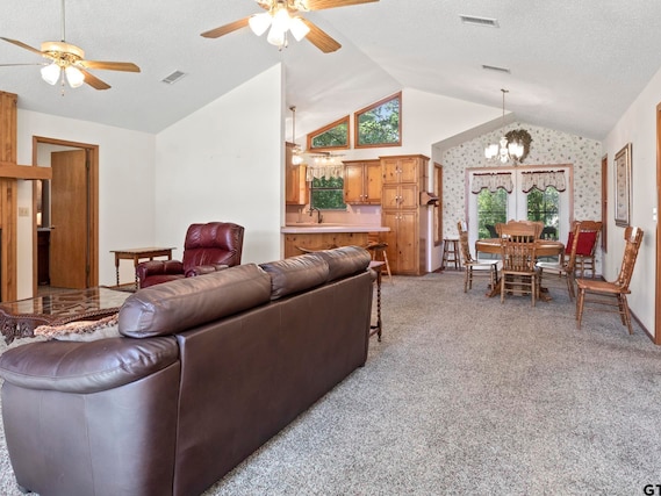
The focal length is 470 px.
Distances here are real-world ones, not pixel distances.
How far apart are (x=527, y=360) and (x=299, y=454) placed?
214 cm

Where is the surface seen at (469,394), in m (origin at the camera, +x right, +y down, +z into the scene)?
(0.85, 0.89, 2.84)

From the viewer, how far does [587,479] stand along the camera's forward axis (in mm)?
1911

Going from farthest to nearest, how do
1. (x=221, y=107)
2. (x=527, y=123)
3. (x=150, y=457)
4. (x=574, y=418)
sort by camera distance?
(x=527, y=123) > (x=221, y=107) > (x=574, y=418) > (x=150, y=457)

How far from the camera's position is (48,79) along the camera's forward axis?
3.69 meters

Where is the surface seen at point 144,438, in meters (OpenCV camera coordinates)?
(-0.60, 0.62, 1.51)

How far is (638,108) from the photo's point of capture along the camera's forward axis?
4.70 meters

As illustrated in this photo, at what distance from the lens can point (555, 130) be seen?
330 inches

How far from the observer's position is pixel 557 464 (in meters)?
2.03

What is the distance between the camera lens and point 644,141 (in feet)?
14.5

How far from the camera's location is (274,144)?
6.50 metres

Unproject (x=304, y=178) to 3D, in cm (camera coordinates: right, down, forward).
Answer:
(-50, -136, 912)

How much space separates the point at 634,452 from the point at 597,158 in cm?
734

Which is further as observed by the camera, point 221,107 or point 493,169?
point 493,169

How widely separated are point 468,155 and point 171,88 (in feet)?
18.6

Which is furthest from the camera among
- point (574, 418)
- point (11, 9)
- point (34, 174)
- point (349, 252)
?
point (34, 174)

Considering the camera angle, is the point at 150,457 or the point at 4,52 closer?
the point at 150,457

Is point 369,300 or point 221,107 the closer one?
point 369,300

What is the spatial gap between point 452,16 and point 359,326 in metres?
2.91

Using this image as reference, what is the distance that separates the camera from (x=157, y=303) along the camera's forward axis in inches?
61.9

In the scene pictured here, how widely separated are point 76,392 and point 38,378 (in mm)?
154

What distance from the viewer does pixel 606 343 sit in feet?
13.0

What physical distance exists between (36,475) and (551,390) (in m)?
2.72
